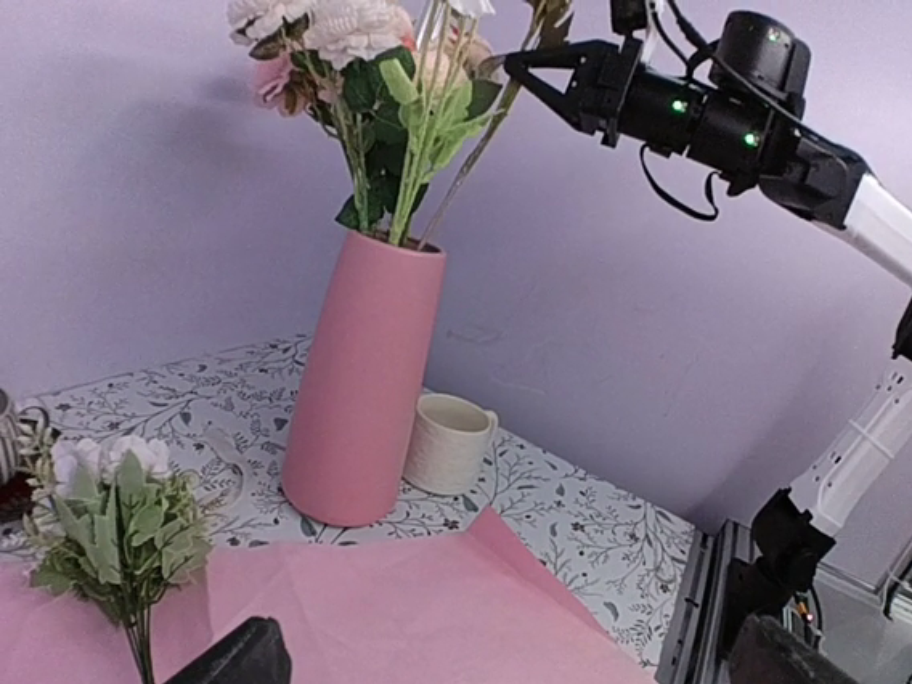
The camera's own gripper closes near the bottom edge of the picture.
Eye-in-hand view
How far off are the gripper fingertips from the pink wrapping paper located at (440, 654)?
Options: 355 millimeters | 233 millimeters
355 millimeters
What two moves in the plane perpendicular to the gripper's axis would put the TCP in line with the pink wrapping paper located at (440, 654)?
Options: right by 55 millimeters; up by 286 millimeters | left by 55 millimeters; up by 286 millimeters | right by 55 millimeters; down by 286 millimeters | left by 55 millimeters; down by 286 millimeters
left by 55 millimeters; down by 286 millimeters
